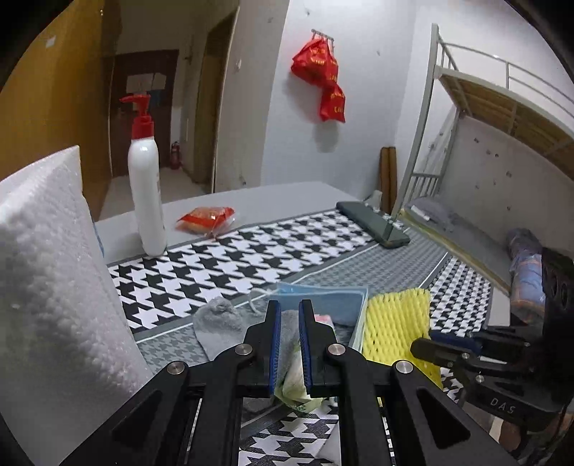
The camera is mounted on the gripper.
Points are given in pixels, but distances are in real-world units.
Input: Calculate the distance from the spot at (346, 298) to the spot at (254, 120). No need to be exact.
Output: Best guess: 140 centimeters.
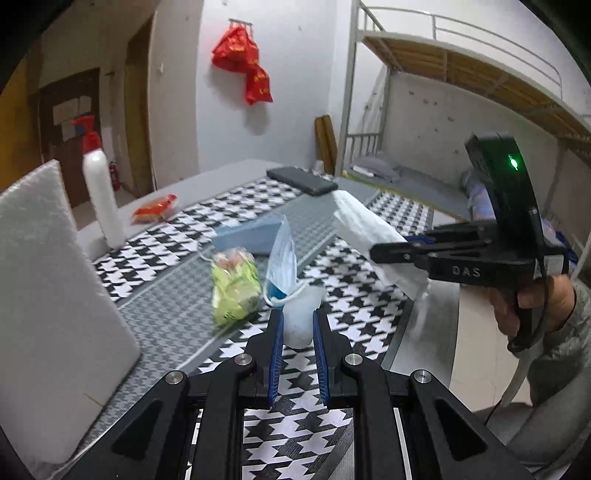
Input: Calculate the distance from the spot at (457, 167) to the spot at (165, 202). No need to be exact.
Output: Best guess: 231 centimeters.
